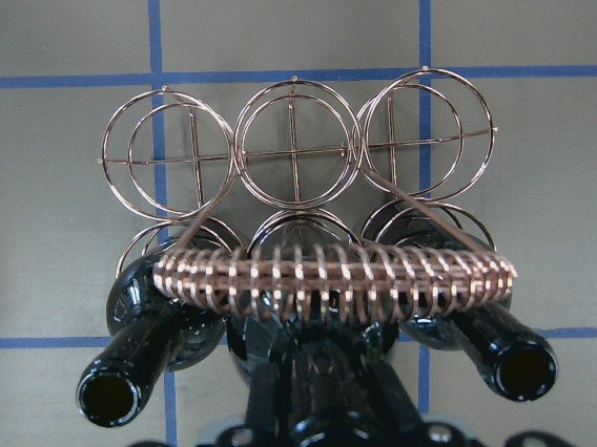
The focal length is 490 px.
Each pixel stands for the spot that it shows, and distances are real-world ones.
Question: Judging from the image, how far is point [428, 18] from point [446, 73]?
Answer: Roughly 0.051 metres

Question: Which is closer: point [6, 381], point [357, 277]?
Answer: Point [357, 277]

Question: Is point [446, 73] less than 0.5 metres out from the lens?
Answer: Yes

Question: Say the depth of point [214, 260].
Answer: Roughly 0.125 metres

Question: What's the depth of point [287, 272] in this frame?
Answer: Roughly 0.121 metres

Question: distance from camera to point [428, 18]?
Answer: Roughly 0.424 metres

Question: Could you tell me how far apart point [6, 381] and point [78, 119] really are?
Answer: Roughly 0.257 metres

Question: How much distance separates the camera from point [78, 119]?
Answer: Roughly 0.429 metres

